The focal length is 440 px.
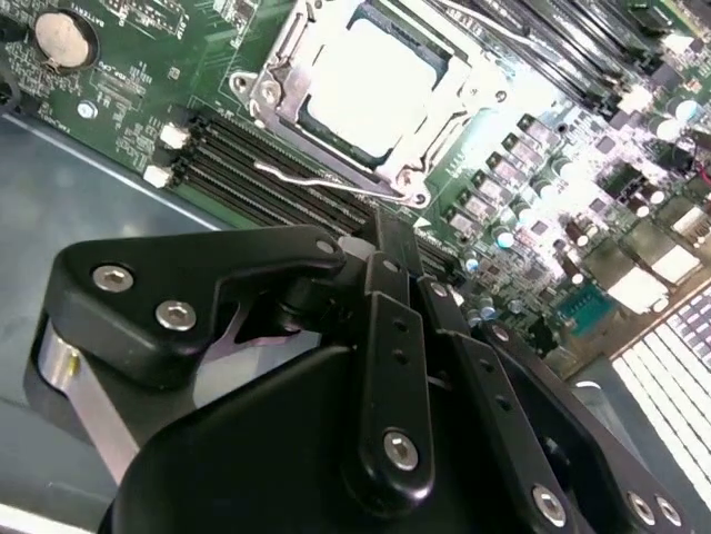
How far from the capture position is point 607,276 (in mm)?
207

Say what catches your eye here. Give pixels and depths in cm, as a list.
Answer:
- cpu (361,94): 17.9 cm
- metal retention bracket (268,94): 18.3 cm

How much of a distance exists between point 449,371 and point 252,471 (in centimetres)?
5.2

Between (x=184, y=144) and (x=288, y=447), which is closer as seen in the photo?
(x=288, y=447)

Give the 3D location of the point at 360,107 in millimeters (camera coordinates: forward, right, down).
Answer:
(182, 3, -64)

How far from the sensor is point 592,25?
0.555 feet

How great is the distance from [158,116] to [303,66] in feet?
0.231

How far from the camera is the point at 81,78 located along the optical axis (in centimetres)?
18.6

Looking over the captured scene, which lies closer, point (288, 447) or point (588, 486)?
point (288, 447)

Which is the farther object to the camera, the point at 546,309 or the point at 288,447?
the point at 546,309

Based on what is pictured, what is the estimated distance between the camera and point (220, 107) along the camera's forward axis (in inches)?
7.51

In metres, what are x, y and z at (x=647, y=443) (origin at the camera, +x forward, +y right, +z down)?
(0.179, 0.121, 0.074)

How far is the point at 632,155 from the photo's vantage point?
19.8 cm

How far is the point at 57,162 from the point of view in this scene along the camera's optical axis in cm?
18.9

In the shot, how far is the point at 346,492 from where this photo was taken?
0.063 m

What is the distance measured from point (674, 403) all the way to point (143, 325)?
0.204 m

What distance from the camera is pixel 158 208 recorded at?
0.662 feet

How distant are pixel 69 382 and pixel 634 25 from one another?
215 millimetres
